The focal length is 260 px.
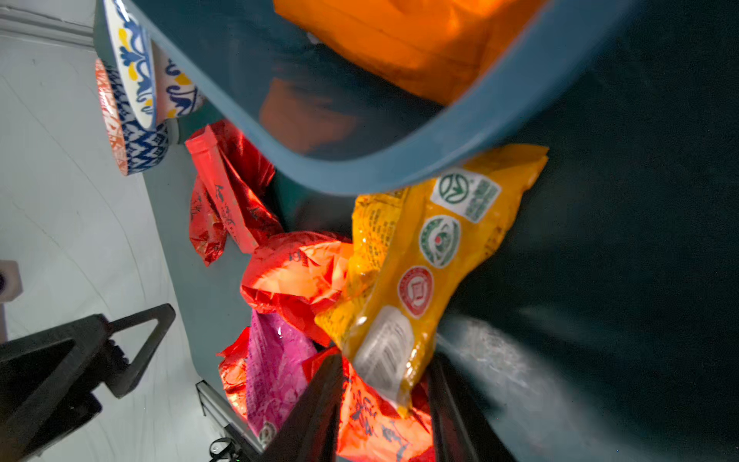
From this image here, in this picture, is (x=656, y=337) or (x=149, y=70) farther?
(x=149, y=70)

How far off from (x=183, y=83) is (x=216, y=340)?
0.344 metres

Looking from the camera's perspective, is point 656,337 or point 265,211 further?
point 265,211

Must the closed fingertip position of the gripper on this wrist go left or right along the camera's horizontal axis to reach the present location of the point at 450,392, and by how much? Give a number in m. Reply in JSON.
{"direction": "right", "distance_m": 0.022}

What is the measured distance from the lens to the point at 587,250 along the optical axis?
0.277 feet

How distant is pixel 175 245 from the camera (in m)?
0.472

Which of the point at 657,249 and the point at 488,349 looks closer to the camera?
the point at 657,249

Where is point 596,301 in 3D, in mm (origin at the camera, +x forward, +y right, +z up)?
(85, 74, -23)

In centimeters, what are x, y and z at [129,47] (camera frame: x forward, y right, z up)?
(20.5, -19.2, 13.4)

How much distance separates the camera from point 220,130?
184 millimetres

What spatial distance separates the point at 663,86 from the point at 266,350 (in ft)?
0.752

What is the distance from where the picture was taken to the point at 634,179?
75mm

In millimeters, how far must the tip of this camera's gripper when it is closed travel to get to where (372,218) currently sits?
54

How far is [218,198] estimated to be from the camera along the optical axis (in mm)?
198

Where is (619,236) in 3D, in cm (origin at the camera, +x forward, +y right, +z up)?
(7.9, 7.5, -0.2)

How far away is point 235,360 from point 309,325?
0.150 meters

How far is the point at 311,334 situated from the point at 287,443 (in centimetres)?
8.7

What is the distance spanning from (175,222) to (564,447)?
53.6 cm

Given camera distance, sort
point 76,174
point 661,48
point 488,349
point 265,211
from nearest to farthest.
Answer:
point 661,48 → point 488,349 → point 265,211 → point 76,174

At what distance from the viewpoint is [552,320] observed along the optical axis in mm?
94

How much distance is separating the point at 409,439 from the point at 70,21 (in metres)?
0.876

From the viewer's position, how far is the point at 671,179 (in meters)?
0.070

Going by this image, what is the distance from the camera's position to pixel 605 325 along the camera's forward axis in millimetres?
85

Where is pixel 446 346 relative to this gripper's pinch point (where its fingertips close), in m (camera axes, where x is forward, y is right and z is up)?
(0.030, 0.036, -0.003)

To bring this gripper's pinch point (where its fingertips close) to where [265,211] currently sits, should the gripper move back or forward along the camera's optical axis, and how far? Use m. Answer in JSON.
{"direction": "forward", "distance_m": 0.093}

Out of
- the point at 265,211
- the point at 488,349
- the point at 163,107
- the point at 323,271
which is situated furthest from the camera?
the point at 163,107

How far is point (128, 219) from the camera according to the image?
56.0cm
